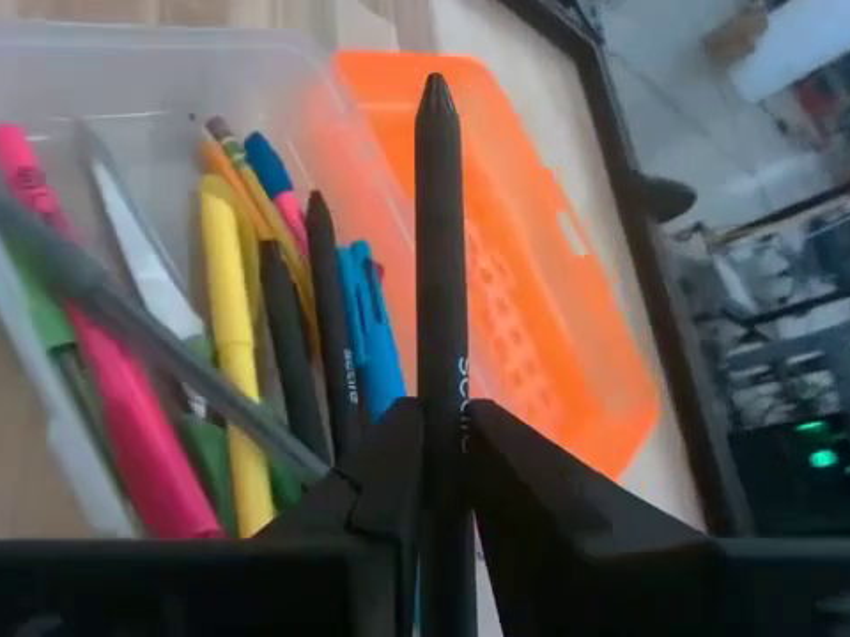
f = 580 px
Next target the black pen located at (436, 283): what gripper-frame move gets the fingertips there? The move that takes the tool tip to the black pen located at (436, 283), in its own frame, is 0.2 centimetres left, 2.6 centimetres up and 0.3 centimetres forward.
